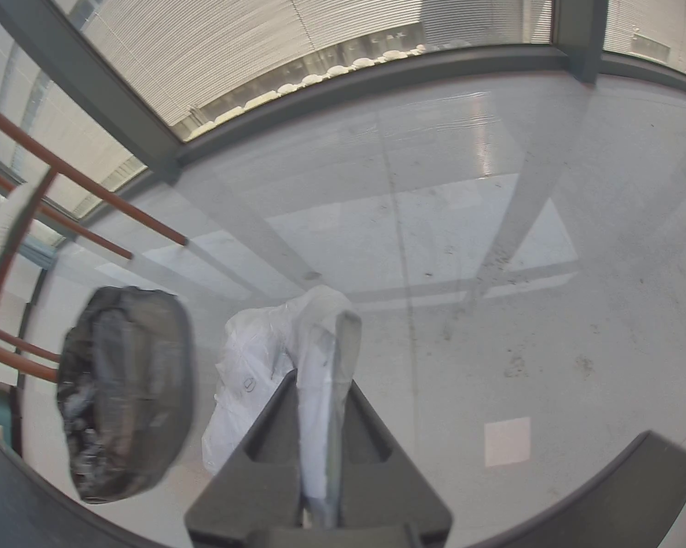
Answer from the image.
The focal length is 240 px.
depth reading for the point at (277, 231) (mm) ... 476
camera distance the point at (118, 104) minus the point at (460, 223) (mm) ... 102
distance from the point at (263, 216) to the point at (277, 231) (mm) ... 71
depth of the point at (263, 216) (mm) ... 510
the point at (525, 366) distance to camera (mm) ... 257
